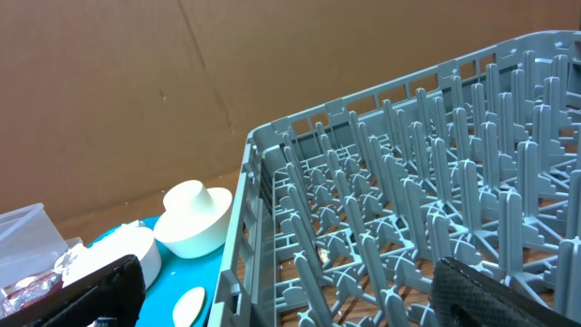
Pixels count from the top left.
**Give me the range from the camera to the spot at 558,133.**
37.5 cm.

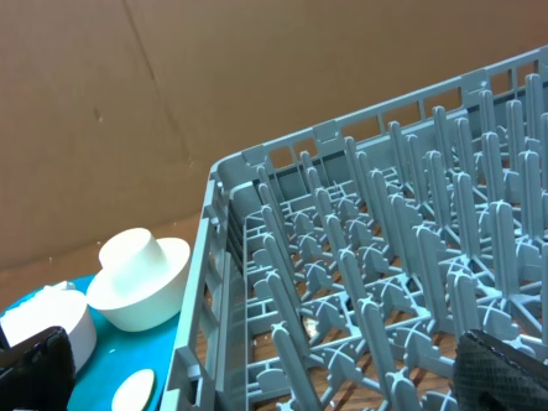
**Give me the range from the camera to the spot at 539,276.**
29.0 cm.

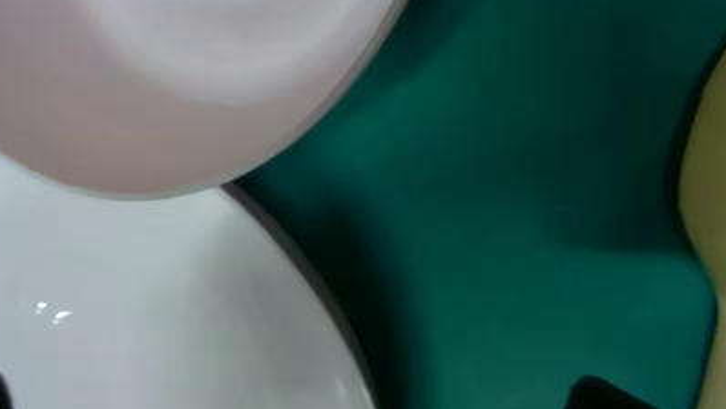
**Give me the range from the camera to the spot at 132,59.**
14.1 cm.

